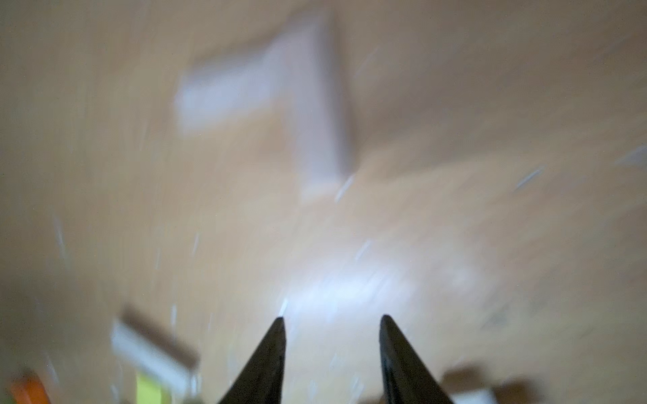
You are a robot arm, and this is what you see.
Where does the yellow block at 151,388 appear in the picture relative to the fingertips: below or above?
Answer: below
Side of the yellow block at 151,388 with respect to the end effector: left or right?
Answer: left
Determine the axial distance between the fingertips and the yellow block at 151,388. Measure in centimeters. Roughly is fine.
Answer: 6
